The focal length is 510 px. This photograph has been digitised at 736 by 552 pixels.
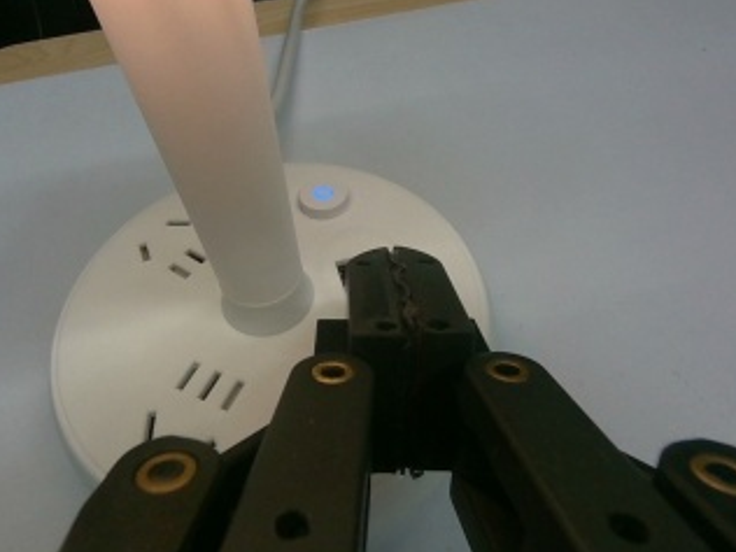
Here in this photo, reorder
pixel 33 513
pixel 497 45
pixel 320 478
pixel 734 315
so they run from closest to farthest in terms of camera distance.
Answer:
pixel 320 478
pixel 33 513
pixel 734 315
pixel 497 45

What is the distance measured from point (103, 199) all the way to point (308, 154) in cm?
8.9

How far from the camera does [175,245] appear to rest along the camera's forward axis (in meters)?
0.15

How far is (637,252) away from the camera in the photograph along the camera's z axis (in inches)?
7.17

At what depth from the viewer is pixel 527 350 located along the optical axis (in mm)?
159

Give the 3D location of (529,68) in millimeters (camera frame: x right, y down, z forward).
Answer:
(81, -104, 257)

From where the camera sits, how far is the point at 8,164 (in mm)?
226

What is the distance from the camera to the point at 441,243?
0.486 feet

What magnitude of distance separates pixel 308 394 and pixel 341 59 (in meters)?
0.24

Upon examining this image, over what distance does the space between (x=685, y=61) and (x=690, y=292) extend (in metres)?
0.15

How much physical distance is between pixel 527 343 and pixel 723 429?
0.181ft

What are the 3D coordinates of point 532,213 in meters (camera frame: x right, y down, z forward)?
(0.062, -0.024, 0.195)

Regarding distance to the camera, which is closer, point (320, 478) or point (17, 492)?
point (320, 478)

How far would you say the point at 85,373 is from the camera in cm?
12.6

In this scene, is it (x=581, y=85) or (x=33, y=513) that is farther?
(x=581, y=85)

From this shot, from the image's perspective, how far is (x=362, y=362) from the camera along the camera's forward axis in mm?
74

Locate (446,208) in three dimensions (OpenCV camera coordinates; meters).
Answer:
(0.030, -0.026, 0.198)

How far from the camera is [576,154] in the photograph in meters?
0.21

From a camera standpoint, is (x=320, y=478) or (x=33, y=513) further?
(x=33, y=513)

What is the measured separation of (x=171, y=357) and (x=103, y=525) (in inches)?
3.32

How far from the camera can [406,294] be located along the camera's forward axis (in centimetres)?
8.6

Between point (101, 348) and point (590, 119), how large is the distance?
0.22 metres

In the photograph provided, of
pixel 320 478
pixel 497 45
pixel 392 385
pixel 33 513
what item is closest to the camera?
pixel 320 478
